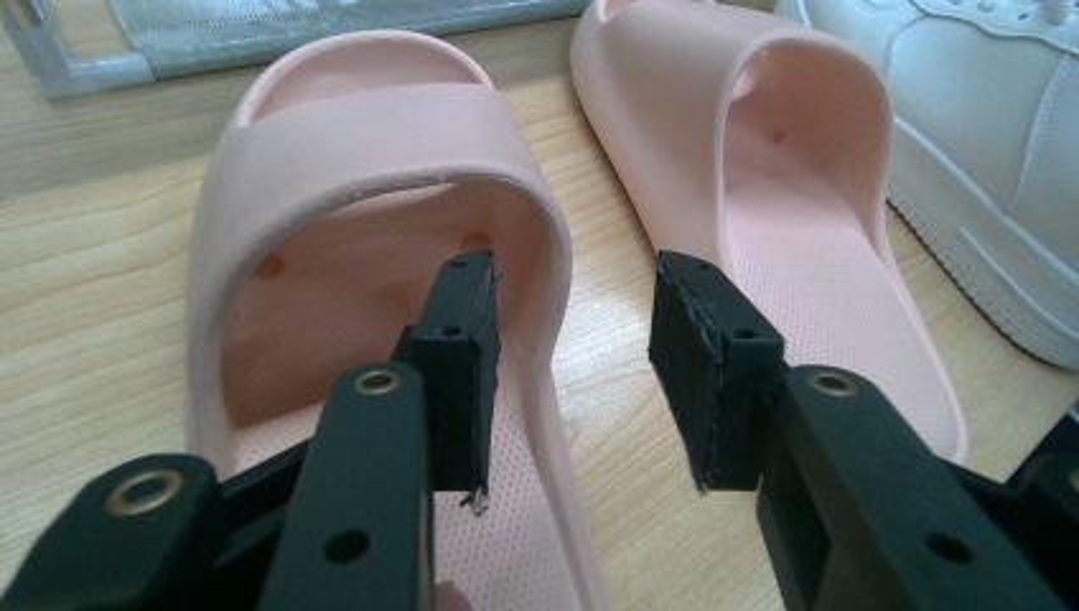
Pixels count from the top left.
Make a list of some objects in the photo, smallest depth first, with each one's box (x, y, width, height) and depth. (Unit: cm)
pink slide sandal: [188, 33, 418, 575], 11.2 cm
white shoe: [776, 0, 303, 369], 24.4 cm
pink slide sandal: [573, 0, 394, 461], 26.0 cm

